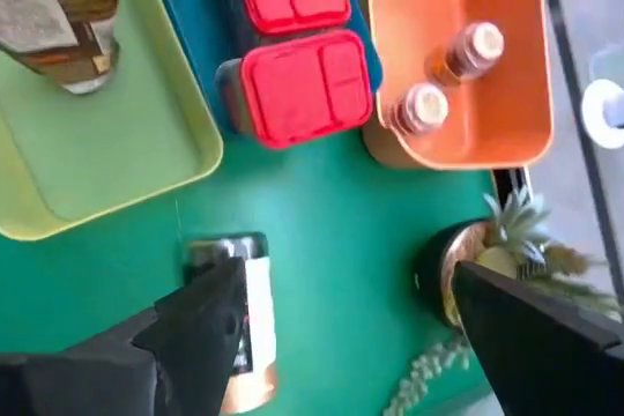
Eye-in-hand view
Q: What advance is still needed to bring the fingertips level with the orange bin @ (522, 104)?
A: 24 cm
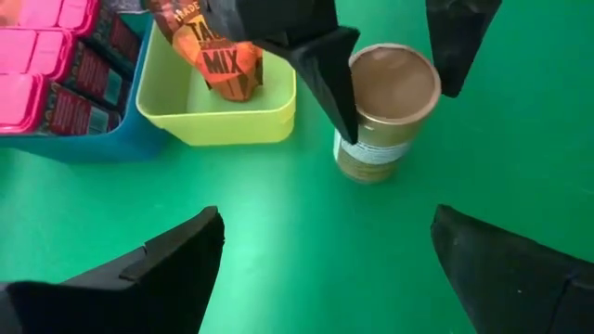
Q: What advance is still needed to bring the fingertips level with the upright spice jar @ (385, 111)?
A: 8 cm
